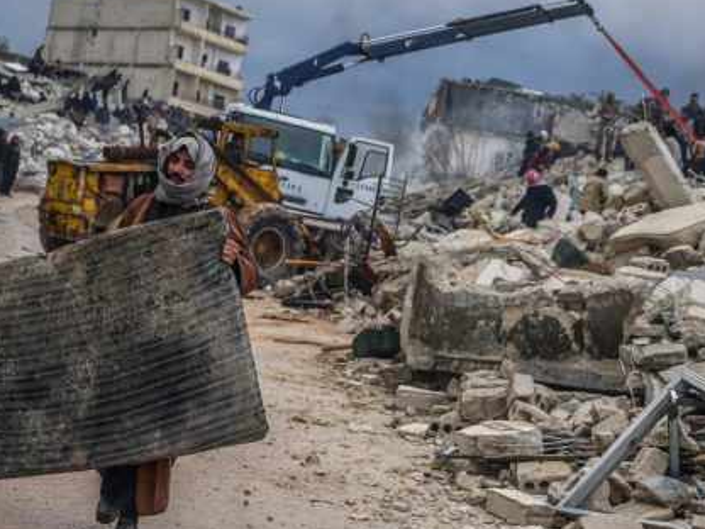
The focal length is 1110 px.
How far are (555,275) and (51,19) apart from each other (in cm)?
6198

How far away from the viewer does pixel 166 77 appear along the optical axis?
198 ft

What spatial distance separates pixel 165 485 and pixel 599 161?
21.4 m

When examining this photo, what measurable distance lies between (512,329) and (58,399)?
16.3 ft

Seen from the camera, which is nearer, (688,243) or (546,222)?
(688,243)

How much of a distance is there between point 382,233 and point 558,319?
26.4 ft

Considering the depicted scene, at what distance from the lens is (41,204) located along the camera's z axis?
14.3m

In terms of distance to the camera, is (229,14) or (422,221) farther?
(229,14)

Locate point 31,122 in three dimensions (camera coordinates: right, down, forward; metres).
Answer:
(-9.36, -4.12, 32.59)

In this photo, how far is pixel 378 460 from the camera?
650 cm

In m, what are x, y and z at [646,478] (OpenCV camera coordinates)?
(1.43, 1.05, 5.41)

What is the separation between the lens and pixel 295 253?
1509 centimetres

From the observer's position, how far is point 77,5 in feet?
213

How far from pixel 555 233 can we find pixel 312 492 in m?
8.98

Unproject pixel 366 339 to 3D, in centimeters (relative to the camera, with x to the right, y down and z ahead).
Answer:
(13, 67, 993)

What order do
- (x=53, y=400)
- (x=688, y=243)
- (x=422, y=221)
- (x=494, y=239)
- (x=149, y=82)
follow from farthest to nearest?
(x=149, y=82) > (x=422, y=221) > (x=494, y=239) > (x=688, y=243) > (x=53, y=400)

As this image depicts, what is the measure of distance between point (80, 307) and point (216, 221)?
1.91ft

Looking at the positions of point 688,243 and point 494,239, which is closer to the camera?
point 688,243

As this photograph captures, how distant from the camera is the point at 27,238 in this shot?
17.1 metres

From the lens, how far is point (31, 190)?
27.5 meters

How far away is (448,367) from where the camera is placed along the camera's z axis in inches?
341

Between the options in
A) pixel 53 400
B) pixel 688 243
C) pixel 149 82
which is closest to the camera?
pixel 53 400

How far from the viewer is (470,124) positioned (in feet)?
119
